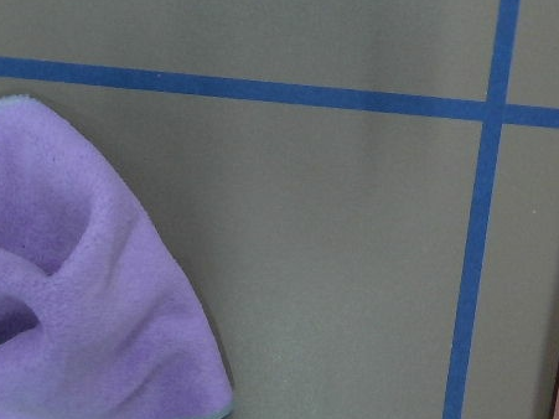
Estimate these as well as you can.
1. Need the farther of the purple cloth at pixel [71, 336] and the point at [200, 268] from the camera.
the point at [200, 268]
